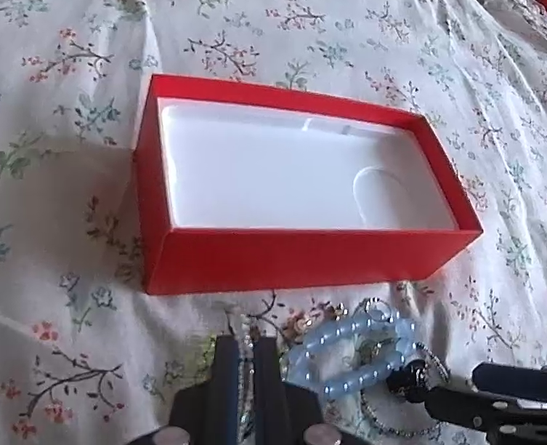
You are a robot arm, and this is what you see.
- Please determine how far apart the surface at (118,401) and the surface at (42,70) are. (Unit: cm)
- Approximately 20.2 cm.
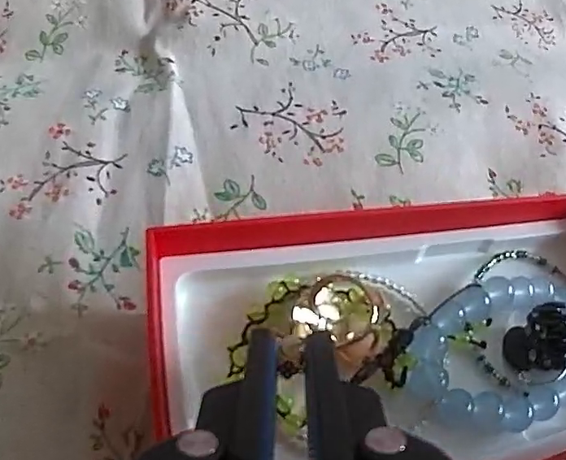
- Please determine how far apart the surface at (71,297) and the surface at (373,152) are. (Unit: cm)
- Approximately 15.4 cm.
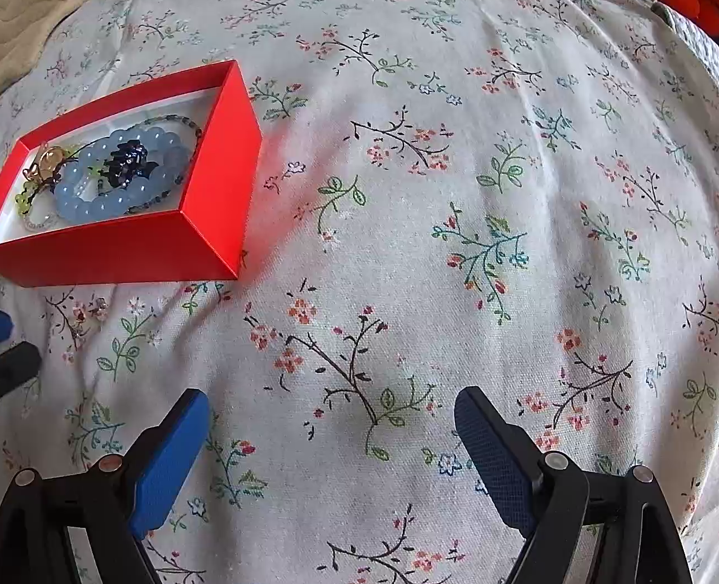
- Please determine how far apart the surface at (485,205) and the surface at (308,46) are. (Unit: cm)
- Approximately 16.7 cm.
